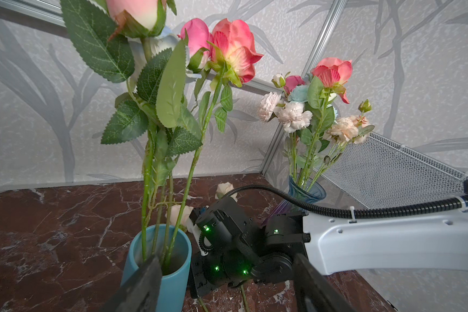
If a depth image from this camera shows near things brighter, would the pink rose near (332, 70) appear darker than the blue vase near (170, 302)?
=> yes
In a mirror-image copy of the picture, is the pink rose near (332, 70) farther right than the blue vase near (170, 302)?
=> no
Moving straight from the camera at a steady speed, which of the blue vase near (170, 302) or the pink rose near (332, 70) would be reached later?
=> the pink rose
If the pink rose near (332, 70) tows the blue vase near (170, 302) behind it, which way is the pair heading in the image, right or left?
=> right
